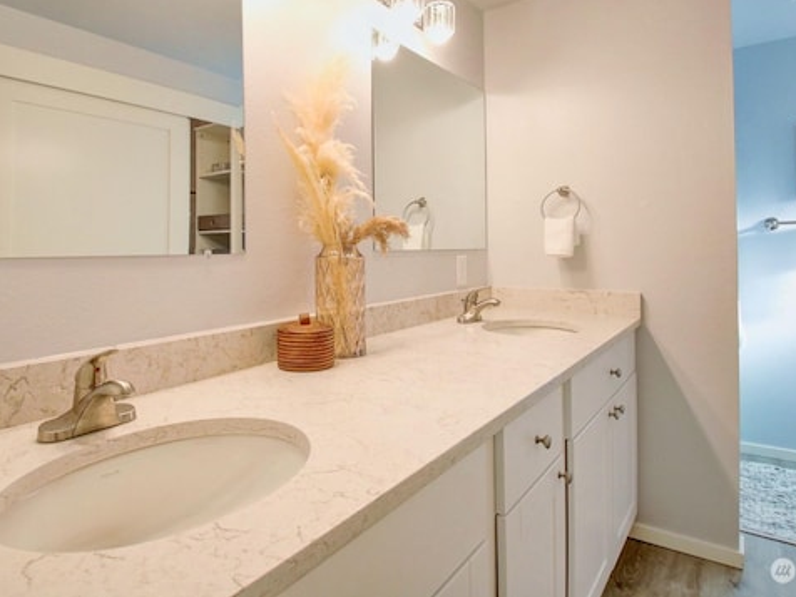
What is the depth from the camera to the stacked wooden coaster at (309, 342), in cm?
106.7
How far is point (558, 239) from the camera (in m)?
1.88
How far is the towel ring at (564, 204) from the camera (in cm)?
195.4
